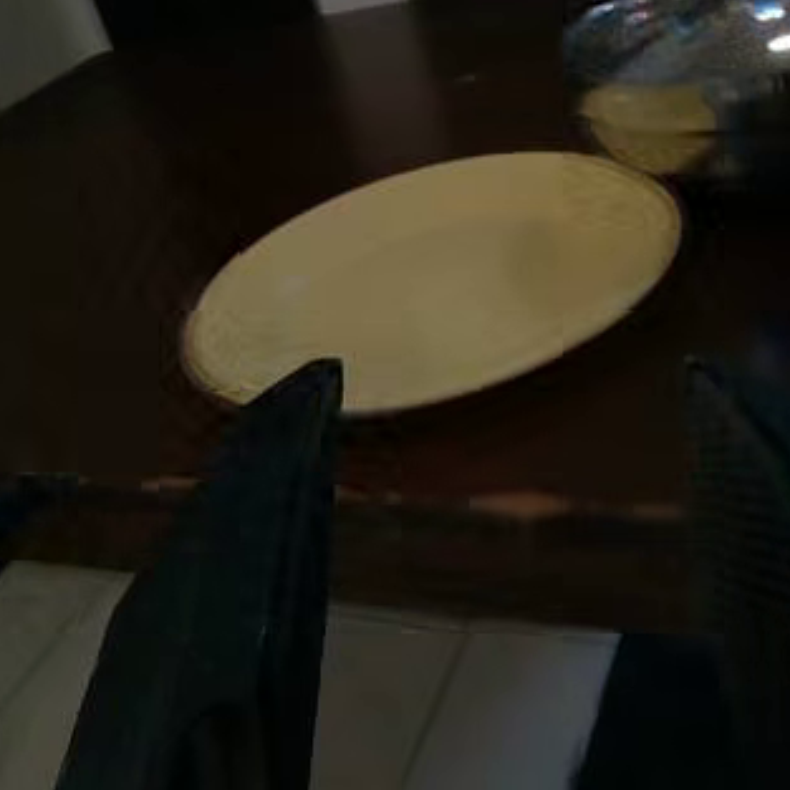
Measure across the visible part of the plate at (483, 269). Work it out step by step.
True span ≈ 20.1 cm
Endpoints: (182, 356), (680, 214)
Span in the image = √((680 - 182)² + (356 - 214)²) = 518 px
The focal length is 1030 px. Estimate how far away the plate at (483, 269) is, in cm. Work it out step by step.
Depth = focal length × true span / span in the image = 1030 × 20.1 / 518 = 40.0 cm
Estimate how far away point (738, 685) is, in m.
0.086
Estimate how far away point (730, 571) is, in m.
0.089
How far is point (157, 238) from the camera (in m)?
0.561
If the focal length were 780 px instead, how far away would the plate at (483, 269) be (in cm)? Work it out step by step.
Depth = focal length × true span / span in the image = 780 × 20.1 / 518 = 30.3 cm
